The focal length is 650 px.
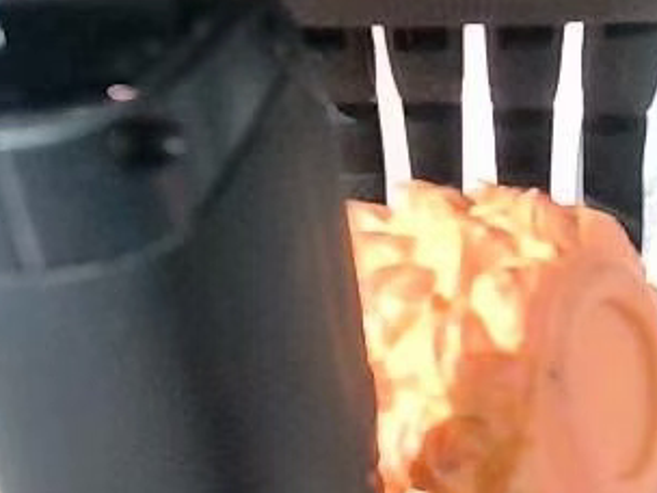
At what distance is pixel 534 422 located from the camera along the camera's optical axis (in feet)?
0.287

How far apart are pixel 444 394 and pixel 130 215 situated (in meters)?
0.058

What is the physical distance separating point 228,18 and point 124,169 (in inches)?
0.51

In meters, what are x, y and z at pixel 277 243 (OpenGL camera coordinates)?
(-0.004, 0.000, -0.050)

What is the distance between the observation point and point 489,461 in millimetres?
88

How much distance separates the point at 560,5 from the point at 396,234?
4.8cm

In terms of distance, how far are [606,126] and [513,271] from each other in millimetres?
50

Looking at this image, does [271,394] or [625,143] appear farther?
[625,143]

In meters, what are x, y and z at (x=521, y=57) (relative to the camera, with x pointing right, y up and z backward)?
(0.034, 0.034, -0.113)

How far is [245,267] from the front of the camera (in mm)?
48

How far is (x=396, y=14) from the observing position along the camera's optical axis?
77mm

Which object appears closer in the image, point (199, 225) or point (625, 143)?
point (199, 225)

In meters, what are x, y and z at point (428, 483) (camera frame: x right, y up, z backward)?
(0.013, -0.031, -0.088)

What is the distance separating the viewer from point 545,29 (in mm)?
107

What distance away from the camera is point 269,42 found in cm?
4.8

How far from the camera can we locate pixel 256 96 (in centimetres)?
4.7

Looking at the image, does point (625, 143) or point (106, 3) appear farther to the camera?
point (625, 143)

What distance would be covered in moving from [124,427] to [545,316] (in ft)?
0.197

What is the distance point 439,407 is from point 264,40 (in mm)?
59

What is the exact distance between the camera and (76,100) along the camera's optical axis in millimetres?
43

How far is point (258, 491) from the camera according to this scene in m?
0.054
